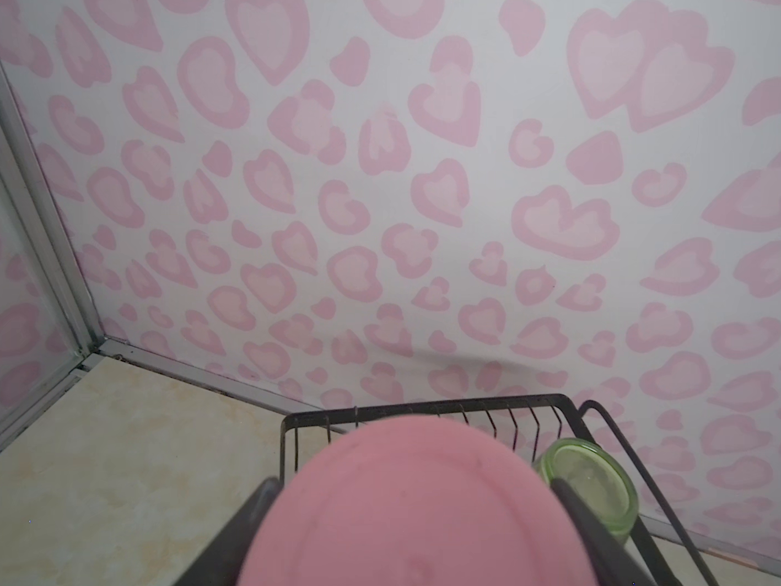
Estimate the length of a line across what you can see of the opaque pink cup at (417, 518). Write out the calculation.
True size ≈ 5.7 cm
Edge pixels: (265, 518), (568, 518)
Size in pixels = 568 - 265 = 303 px
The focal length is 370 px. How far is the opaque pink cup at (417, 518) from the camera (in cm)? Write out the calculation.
Distance from the camera = focal length * true size / size in pixels = 370 * 5.7 / 303 = 7.0 cm
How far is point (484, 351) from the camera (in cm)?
46.6
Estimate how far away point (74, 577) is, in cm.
37.3
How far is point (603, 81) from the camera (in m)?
0.294
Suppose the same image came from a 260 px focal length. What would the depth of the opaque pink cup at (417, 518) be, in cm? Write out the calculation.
Distance from the camera = focal length * true size / size in pixels = 260 * 5.7 / 303 = 4.9 cm
